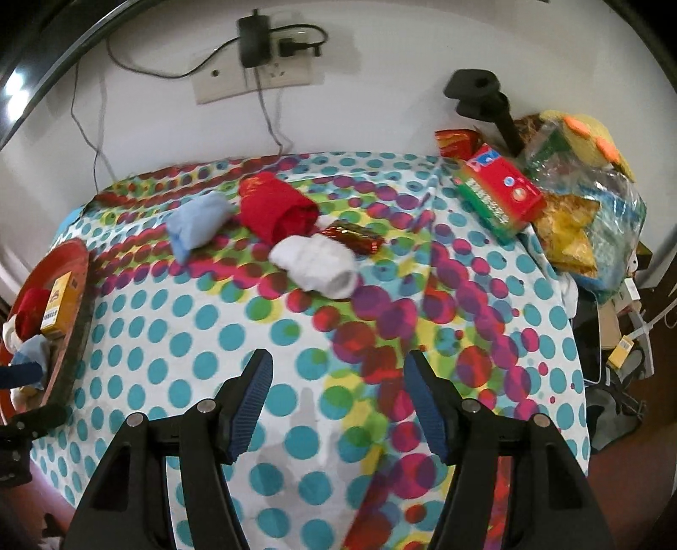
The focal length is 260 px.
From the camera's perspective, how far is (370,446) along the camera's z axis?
5.50 inches

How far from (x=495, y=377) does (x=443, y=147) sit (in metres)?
0.34

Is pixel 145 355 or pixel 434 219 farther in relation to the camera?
pixel 434 219

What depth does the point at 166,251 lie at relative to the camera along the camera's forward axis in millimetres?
234

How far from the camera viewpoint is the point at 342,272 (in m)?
0.18

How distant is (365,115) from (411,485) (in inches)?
16.00

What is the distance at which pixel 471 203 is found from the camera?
27.5 cm

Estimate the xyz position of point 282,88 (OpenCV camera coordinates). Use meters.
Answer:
(-0.072, -0.259, 0.261)

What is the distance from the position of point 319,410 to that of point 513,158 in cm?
41.1

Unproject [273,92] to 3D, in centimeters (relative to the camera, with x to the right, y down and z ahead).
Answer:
(-8.5, -25.4, 26.4)

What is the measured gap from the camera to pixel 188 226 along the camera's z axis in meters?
0.22

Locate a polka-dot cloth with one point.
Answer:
(262, 347)

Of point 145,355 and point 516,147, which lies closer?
point 145,355

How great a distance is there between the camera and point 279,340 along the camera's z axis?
0.597ft

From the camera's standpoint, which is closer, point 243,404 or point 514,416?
point 243,404

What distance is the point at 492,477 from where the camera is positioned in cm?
4.2

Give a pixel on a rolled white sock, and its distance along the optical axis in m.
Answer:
(317, 265), 0.181 m

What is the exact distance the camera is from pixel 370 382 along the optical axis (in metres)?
0.16

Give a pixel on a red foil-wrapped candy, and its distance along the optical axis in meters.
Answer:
(353,236), 0.220 meters

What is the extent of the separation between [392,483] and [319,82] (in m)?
0.41

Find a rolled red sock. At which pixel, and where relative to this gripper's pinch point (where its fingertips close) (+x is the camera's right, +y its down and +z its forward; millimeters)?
[275,212], offset (-52, -98, 75)

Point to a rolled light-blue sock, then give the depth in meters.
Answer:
(197, 224), 0.221 meters
